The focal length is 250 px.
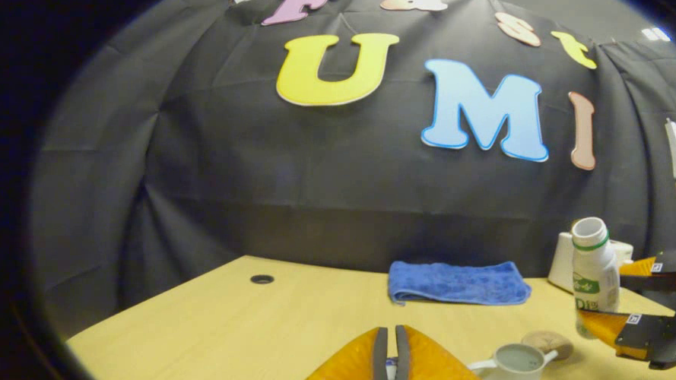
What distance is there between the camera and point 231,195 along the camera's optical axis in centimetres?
63.9

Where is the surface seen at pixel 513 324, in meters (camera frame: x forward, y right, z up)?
(0.286, 0.311, -0.274)

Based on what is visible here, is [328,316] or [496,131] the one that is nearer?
[328,316]

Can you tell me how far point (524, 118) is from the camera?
1.696ft

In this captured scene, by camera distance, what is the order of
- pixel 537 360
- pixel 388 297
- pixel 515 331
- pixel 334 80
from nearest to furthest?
pixel 537 360 → pixel 515 331 → pixel 388 297 → pixel 334 80

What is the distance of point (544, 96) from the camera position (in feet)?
1.67

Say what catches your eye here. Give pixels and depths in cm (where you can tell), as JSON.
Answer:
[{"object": "blue towel", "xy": [458, 283], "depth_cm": 45.3}, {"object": "desk", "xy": [219, 339], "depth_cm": 26.2}, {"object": "round brown coaster", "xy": [548, 343], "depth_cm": 19.0}, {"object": "teapot", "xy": [515, 364]}, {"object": "water bottle", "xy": [595, 274]}]

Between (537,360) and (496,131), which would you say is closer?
(537,360)

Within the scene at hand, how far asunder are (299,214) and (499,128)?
1.980 ft

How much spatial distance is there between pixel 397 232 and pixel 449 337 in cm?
33.6

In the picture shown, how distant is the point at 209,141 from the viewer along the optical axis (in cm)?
63.6

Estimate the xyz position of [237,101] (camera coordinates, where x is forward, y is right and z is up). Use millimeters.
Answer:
(635, -309, 303)

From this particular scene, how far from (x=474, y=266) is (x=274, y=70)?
2.868 ft

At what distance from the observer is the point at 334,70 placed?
630 millimetres

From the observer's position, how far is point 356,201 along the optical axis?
60.0 cm

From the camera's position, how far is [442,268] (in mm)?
536

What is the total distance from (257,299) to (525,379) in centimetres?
46.0

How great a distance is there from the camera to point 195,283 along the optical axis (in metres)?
0.44
